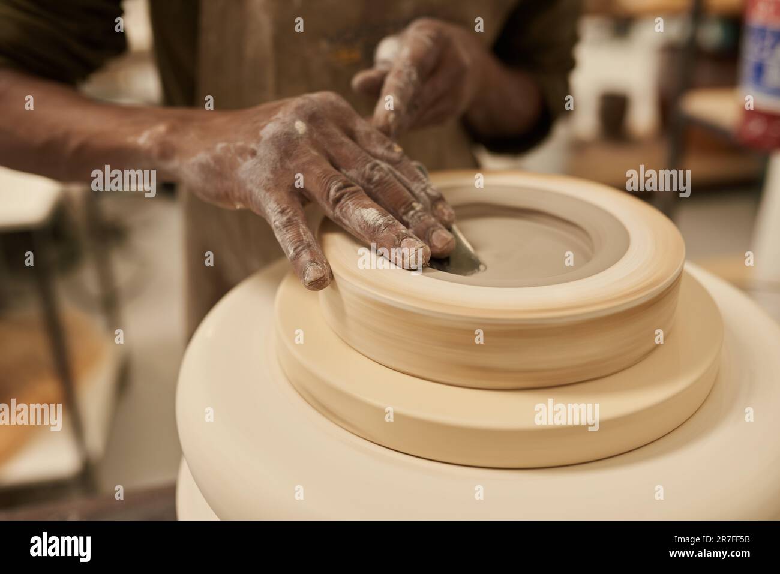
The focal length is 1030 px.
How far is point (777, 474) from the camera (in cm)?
59.9
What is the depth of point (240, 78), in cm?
87.9
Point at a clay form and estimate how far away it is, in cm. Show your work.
Position in the image: (502, 411)
Edges: (287, 376), (702, 399)
Apparent size = √((702 − 287)² + (399 − 376)²) = 416 px
Actual size ≈ 24.4 cm
Depth = focal length × actual size ÷ apparent size = 1030 × 24.4 ÷ 416 = 60.4 cm
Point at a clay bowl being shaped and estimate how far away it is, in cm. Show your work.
Position in the image: (525, 293)
Edges: (322, 312), (681, 262)
Apparent size = √((681 − 322)² + (312 − 262)²) = 362 px
Actual size ≈ 22.0 cm
Depth = focal length × actual size ÷ apparent size = 1030 × 22.0 ÷ 362 = 62.6 cm
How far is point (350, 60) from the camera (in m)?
0.883
